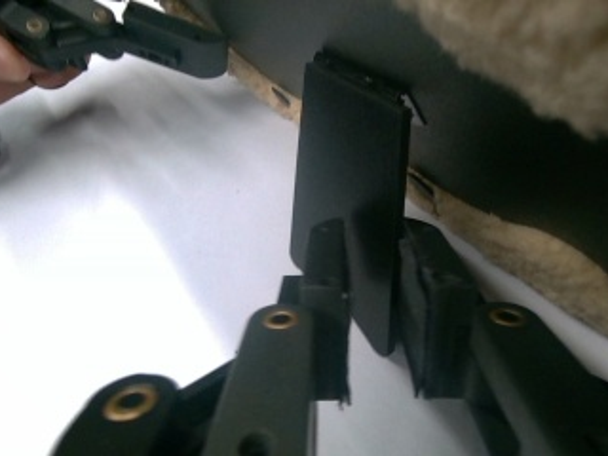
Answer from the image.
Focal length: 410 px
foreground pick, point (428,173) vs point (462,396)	Point (462,396).
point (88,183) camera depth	225 mm.
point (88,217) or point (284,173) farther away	Point (88,217).
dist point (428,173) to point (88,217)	165 mm.
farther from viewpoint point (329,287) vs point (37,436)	Point (37,436).
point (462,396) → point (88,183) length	214 mm.
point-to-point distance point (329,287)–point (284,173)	113 mm.
